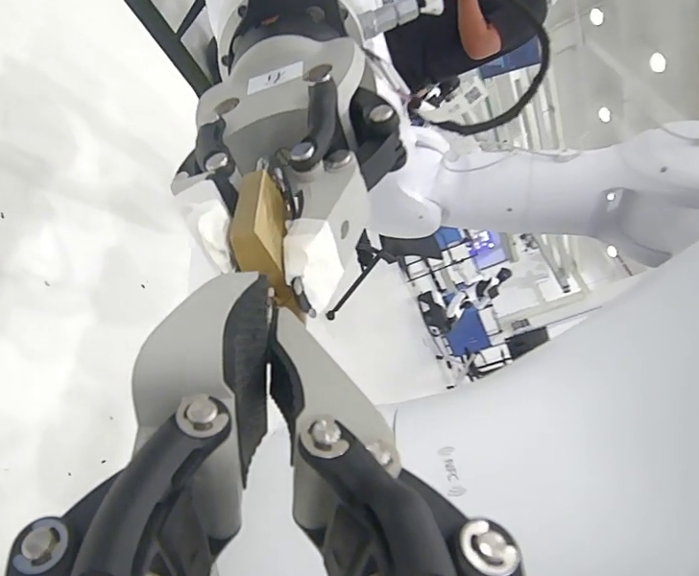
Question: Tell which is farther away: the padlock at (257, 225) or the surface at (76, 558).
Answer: the padlock at (257, 225)

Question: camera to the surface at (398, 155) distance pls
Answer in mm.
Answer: 169 mm

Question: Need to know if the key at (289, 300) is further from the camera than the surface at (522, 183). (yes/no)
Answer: no

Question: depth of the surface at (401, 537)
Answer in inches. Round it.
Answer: 3 in

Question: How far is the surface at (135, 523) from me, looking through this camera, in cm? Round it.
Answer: 6 cm

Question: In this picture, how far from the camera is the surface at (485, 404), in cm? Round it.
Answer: 39 cm

